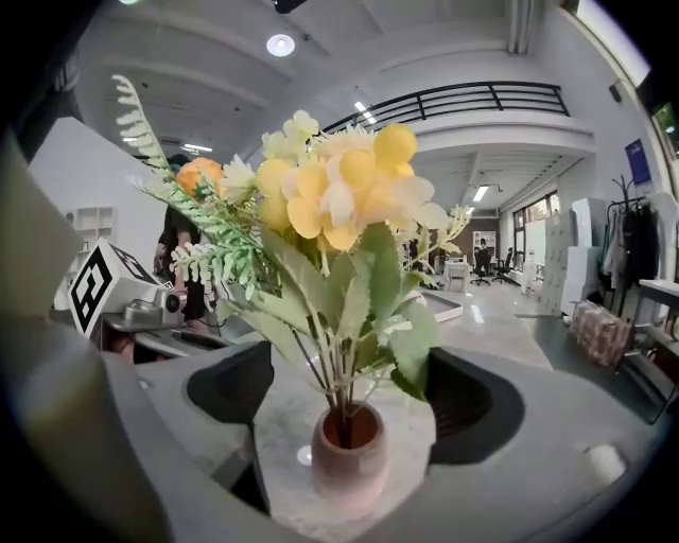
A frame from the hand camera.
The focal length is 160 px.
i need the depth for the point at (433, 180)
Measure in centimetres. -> Approximately 318.0 centimetres.
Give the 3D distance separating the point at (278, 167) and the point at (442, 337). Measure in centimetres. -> Approximately 44.6 centimetres.
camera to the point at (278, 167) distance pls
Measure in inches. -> Approximately 2.6 inches.
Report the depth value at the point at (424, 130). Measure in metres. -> Approximately 1.753 metres.
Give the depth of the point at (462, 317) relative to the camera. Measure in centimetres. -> Approximately 42.7 centimetres.
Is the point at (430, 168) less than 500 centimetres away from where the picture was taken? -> Yes.
